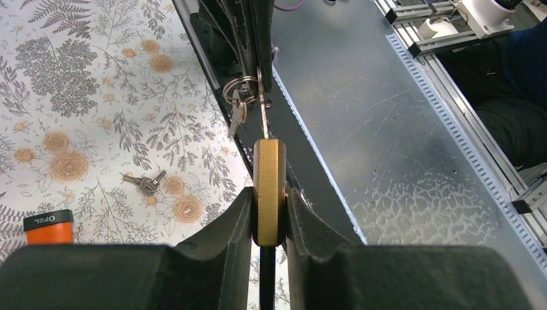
Input: Which direction, left or right as seen in the image, should the thin silver key near (240, 106) be nudged to get it closer to the orange padlock near (48, 226)?
Output: Left.
Input: For a person standing opposite the camera and facing it, which side of the orange padlock near (48, 226) is the brass padlock near (270, 151) on from their point of view, left or right?
Output: Left.
Input: Measuring distance in pixels from the image's bottom edge, which of the orange padlock near (48, 226) or the brass padlock near (270, 151) is farther?
Output: The brass padlock.
Input: Moving straight from the camera at a steady speed, which of the thin silver key near (240, 106) or the orange padlock near (48, 226) would be reached later?
Output: The orange padlock.
